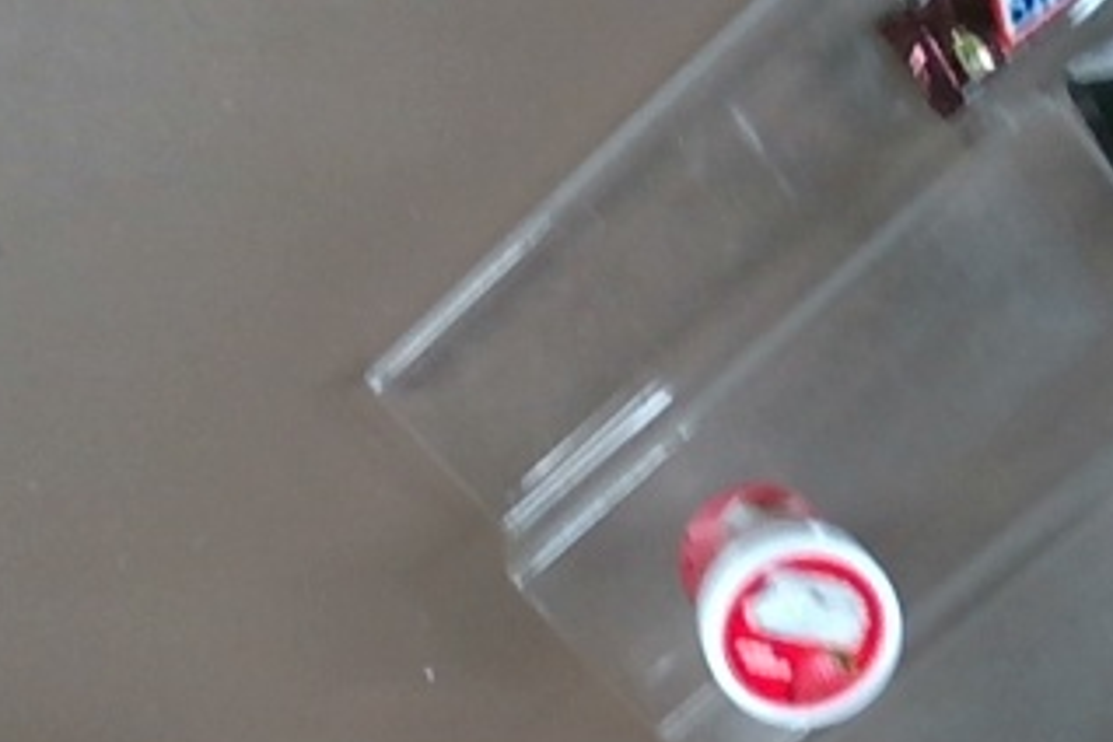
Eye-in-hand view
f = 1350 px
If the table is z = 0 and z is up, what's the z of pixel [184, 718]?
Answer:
0.0 cm
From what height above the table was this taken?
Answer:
52.9 cm
